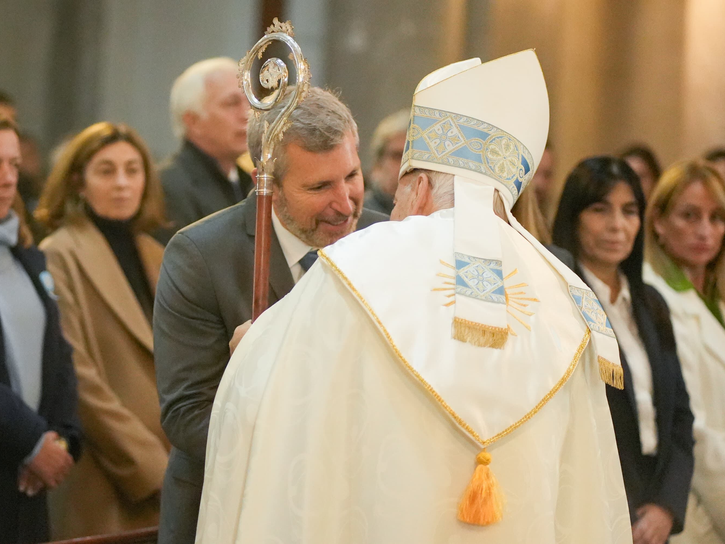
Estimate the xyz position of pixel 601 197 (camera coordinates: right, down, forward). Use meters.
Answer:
(0.95, -0.30, 7.39)

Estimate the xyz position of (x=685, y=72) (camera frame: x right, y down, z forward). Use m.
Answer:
(2.48, -1.53, 14.34)

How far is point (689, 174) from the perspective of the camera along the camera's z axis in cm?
846

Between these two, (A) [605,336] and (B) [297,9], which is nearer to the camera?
(A) [605,336]

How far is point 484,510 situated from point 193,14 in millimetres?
6836

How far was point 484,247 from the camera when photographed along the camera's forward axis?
4011 mm

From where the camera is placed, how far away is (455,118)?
4.42 m

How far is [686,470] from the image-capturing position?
7006 millimetres

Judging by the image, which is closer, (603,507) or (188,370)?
(603,507)

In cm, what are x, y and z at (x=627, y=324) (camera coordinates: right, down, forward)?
(103, 21, 726)

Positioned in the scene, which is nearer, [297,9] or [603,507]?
[603,507]

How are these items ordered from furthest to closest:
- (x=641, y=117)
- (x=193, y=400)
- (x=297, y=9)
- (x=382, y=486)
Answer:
(x=641, y=117), (x=297, y=9), (x=193, y=400), (x=382, y=486)

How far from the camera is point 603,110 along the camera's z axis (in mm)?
13828

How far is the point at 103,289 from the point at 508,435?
4.05 metres

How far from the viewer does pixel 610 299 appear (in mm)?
7265

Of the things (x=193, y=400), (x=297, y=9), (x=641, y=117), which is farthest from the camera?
(x=641, y=117)

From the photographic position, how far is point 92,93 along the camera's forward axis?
938 centimetres

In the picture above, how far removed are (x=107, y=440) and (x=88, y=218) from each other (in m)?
1.00

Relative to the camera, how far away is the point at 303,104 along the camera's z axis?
17.1 feet

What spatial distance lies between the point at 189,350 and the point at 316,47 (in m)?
6.61

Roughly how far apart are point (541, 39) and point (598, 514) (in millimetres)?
9245

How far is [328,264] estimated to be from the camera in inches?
157

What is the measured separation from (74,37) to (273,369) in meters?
5.71
